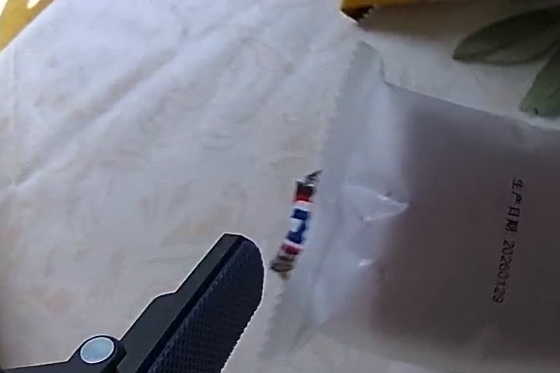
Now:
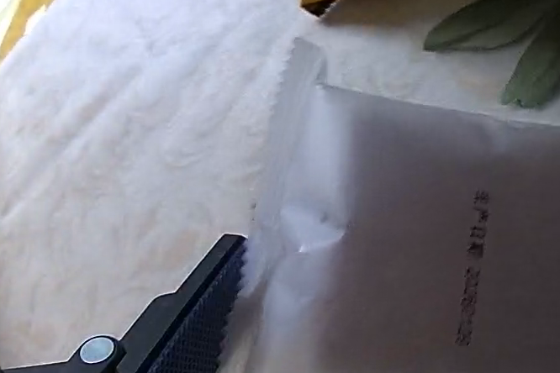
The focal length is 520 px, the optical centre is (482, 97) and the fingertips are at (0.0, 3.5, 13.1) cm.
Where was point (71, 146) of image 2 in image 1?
[98, 120]
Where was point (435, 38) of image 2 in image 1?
[463, 50]
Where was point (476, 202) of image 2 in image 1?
[513, 188]
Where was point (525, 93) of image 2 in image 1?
[541, 104]
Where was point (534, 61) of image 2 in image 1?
[549, 78]
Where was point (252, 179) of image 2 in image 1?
[289, 163]
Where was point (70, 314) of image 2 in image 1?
[90, 281]
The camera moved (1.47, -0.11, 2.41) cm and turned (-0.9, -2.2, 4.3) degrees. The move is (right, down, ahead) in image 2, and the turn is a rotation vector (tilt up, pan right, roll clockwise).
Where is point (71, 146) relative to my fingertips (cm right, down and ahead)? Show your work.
Same point in image 1: (98, 120)
Lens distortion: too large to triangulate
Depth by eye ≈ 18.3 cm
Right of the camera ≈ -19.0 cm
Down from the camera ≈ 2.3 cm
Offset = (right, down, depth) - fingertips = (-19.0, 2.3, 18.3) - (0.0, 3.5, 13.1) = (-19.0, -1.2, 5.2) cm
Between the fingers? no
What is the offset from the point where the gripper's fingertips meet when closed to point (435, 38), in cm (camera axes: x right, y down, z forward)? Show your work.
Same point in image 1: (463, 50)
Lens distortion: small
With the camera's turn undone = (463, 50) rotated by (0.9, 2.2, -4.3) degrees = (479, 43)
Parallax in x = 479 - 435 = 44 px
Pixels from centre = 479 - 482 = -3 px
Depth = (focal length * move right - pixels from centre * move ahead) / parallax = (520 * 1.47 - (-3) * 2.41) / 44 = (764.4 - (-7.23)) / 44 = 771.63 / 44 = 17.5 cm
Right of the camera = (x - centre x) * depth / focal length = (435 - 482) * 17.5 / 520 = -1.6 cm
Down from the camera = (y - centre y) * depth / focal length = (38 - 97) * 17.5 / 520 = -2.0 cm
Offset = (right, down, depth) - fingertips = (-1.6, -2.0, 17.5) - (0.0, 3.5, 13.1) = (-1.6, -5.5, 4.4) cm
Between the fingers? no
